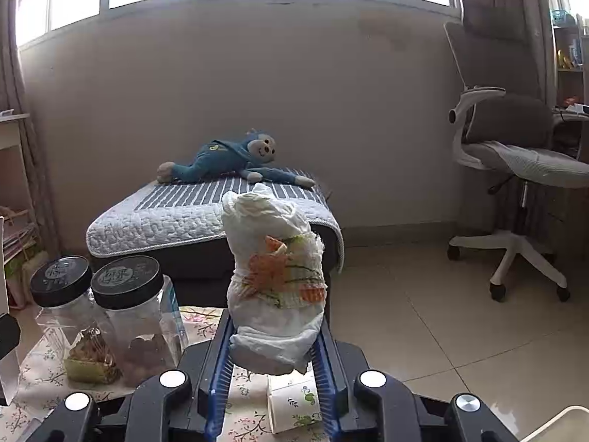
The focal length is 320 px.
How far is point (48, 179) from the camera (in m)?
1.142
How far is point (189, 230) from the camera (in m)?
0.628
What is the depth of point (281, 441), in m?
0.303
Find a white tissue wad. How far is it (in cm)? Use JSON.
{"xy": [278, 324], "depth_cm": 10.2}
